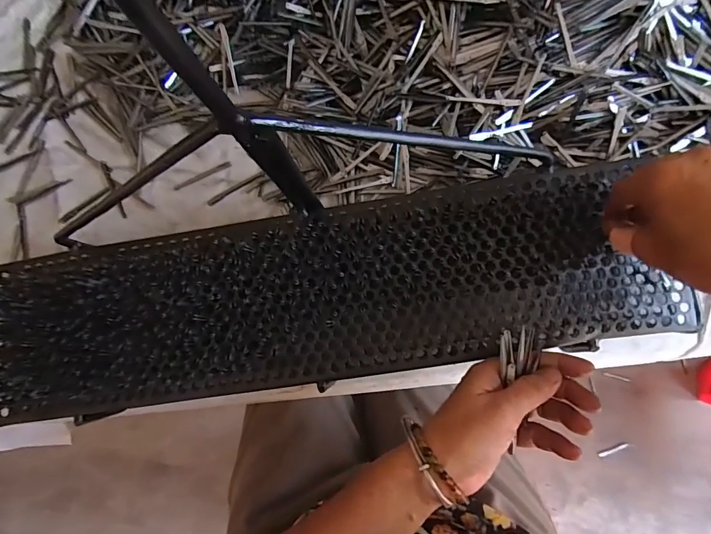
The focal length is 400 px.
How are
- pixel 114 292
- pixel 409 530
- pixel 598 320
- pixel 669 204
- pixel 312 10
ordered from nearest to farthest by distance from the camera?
pixel 669 204 < pixel 409 530 < pixel 598 320 < pixel 114 292 < pixel 312 10

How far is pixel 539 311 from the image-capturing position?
1.014 ft

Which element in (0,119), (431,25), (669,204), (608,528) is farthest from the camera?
(608,528)

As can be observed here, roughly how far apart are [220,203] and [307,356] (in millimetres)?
205

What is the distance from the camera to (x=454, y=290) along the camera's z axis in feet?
1.050

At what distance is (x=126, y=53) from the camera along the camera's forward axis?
1.460ft

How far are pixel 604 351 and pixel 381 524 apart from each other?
262mm

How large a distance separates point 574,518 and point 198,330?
101.1cm

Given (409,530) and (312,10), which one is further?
(312,10)

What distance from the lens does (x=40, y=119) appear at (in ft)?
1.525

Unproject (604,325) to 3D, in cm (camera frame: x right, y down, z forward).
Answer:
(19.1, 4.5, 30.6)

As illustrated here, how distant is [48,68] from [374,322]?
1.610ft

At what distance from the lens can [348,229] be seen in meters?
0.343

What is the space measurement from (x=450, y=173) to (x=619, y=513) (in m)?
0.993

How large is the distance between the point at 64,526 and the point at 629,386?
149.9 centimetres

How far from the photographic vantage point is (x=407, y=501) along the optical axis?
0.877 ft

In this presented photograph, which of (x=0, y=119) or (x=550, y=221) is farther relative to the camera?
(x=0, y=119)

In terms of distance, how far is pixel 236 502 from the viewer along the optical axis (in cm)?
43.7

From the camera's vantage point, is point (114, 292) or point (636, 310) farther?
point (114, 292)

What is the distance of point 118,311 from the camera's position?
337 millimetres

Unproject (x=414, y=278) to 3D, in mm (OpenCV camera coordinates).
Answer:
(48, 9, 324)

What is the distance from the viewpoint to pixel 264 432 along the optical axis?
1.455ft

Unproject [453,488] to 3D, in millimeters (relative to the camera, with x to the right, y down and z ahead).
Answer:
(63, 142, 259)
